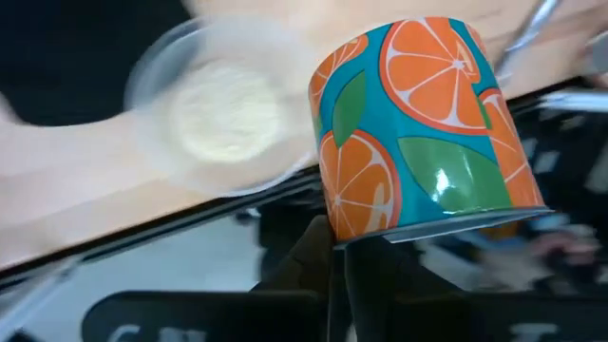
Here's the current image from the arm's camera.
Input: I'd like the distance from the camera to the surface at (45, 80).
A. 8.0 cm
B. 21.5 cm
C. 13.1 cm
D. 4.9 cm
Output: B
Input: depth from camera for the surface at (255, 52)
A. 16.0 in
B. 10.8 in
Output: B
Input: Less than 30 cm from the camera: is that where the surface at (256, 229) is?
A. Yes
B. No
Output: B
